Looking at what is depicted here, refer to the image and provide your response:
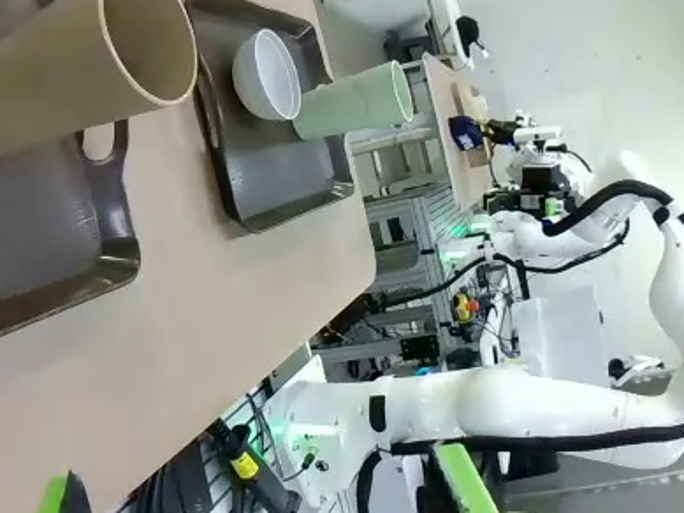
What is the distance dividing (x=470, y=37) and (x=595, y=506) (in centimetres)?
312.1

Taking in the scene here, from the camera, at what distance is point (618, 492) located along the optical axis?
3.93 m

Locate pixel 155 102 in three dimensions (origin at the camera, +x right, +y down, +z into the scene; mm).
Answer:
(-98, -81, 319)

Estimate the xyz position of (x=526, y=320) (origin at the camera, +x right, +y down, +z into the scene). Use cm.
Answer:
(76.6, 26.6, 256.4)

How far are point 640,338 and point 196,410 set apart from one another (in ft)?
16.13

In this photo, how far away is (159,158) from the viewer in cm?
58.9

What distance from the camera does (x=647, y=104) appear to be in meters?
4.64

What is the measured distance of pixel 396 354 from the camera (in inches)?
101.97

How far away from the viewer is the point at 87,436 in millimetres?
439

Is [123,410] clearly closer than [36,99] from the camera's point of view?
No

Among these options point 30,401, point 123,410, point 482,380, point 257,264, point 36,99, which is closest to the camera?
point 36,99

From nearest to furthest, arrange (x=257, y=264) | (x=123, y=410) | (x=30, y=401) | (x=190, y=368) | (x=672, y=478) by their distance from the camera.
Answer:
(x=30, y=401) < (x=123, y=410) < (x=190, y=368) < (x=257, y=264) < (x=672, y=478)

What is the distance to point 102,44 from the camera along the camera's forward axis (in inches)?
11.17

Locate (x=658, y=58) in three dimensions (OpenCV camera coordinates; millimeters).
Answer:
(2538, -1561, 4505)

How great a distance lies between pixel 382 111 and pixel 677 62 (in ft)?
15.39

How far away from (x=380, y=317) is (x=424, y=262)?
420mm

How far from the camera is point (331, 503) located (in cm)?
111.8

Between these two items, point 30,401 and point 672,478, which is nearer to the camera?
point 30,401

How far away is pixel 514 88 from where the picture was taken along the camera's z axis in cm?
501.0

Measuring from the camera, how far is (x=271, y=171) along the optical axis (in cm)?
80.5

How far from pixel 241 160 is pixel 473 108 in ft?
8.05

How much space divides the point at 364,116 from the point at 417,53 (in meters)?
4.73
